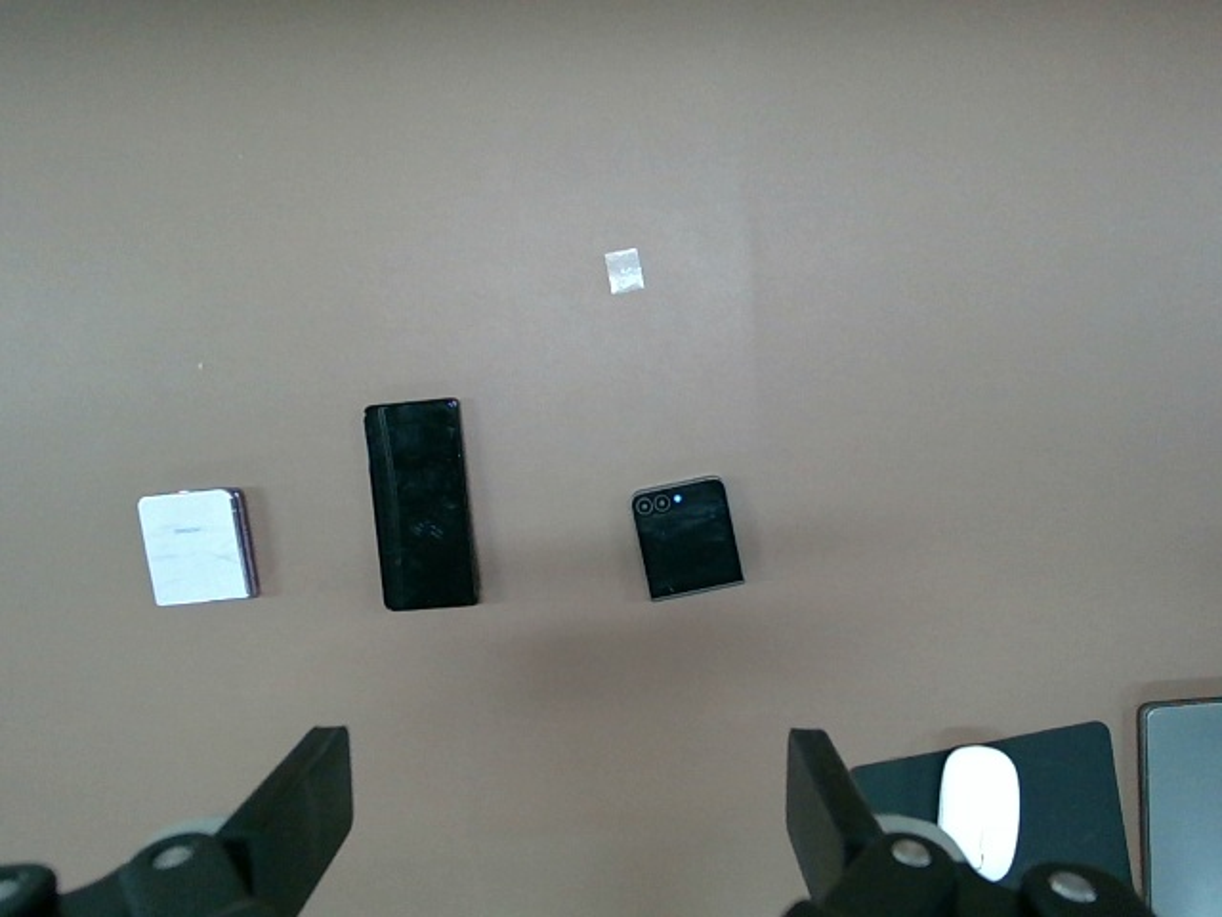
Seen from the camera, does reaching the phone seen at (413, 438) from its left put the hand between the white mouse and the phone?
No.
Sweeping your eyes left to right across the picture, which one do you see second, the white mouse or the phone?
The white mouse.
